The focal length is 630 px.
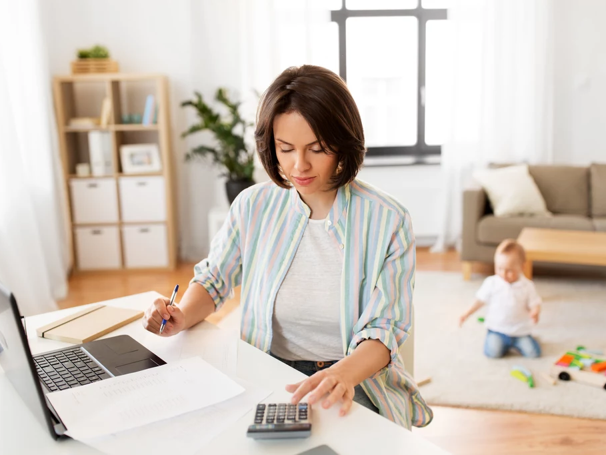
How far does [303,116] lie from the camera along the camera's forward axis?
1.23 meters

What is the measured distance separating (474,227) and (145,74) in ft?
7.92

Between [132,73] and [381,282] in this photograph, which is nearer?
[381,282]

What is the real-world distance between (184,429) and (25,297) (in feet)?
8.38

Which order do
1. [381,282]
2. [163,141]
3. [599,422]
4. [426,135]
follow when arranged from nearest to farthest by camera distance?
[381,282], [599,422], [163,141], [426,135]

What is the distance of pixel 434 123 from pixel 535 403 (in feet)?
9.77

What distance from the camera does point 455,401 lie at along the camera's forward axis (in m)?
2.43

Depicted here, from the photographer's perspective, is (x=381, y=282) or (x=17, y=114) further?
(x=17, y=114)

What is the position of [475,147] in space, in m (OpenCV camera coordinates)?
(1.33, -0.61, 4.81)

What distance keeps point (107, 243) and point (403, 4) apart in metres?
2.85

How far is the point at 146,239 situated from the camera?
4389mm

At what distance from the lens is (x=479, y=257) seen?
4.07 m

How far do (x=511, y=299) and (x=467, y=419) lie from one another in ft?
2.40

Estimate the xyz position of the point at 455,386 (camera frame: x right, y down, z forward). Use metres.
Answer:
(0.63, 0.65, 2.56)

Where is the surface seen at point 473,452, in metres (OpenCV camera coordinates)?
(0.57, 0.75, 2.08)

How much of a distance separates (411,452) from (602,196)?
3861 mm

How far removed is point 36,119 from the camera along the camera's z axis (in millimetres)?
3750

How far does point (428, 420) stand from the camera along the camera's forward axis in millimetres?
1329

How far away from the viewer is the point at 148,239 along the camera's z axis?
4389 mm

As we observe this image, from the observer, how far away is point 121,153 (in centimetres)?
437

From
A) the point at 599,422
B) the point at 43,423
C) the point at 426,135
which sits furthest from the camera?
the point at 426,135

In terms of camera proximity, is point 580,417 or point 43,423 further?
point 580,417

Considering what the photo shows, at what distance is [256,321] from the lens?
4.68 feet
